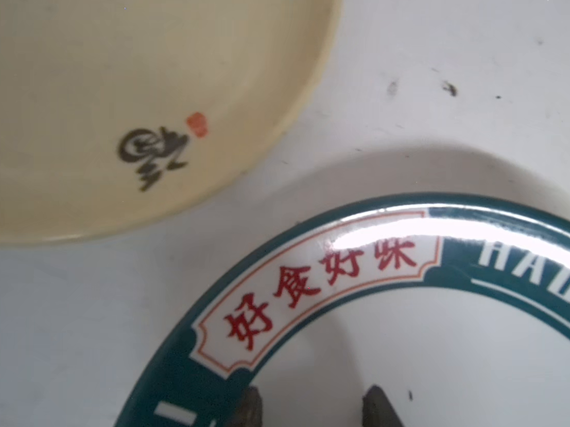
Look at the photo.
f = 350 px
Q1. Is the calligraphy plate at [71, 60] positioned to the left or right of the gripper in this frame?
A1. The answer is left.

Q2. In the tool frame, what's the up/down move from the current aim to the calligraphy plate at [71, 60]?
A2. Offset is 7.9 cm up.

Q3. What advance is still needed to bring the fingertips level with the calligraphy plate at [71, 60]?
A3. It's 3.6 cm.

